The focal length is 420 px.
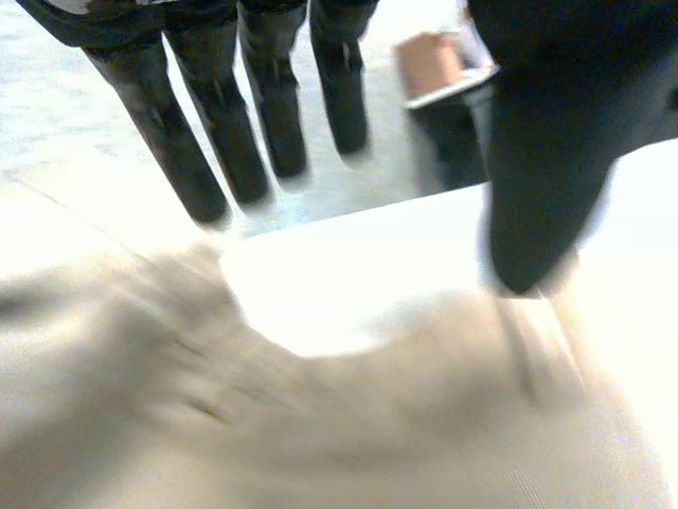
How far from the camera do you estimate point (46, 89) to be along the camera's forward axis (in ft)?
2.116

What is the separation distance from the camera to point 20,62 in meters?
0.624

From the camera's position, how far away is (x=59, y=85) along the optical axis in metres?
0.660

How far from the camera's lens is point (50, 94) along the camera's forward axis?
2.130 feet

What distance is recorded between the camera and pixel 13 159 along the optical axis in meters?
0.600

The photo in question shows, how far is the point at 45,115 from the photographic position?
639mm

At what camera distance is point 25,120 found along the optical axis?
2.028ft
